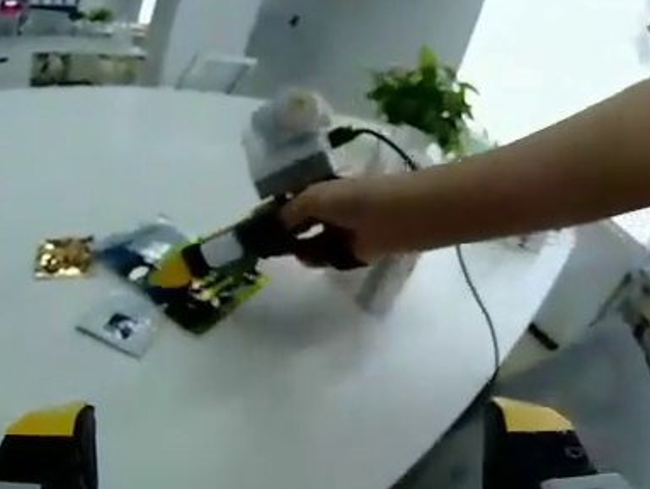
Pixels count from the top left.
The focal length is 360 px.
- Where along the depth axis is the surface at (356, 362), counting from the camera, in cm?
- Approx. 32.2 cm.
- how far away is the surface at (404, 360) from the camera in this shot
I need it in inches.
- Approx. 13.6 in.
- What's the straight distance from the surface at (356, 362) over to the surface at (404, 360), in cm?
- Approx. 5.7 cm.
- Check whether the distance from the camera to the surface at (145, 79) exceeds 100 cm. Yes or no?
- Yes.
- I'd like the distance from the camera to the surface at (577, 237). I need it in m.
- Approx. 1.888 m.
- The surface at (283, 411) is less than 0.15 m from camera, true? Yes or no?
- No.
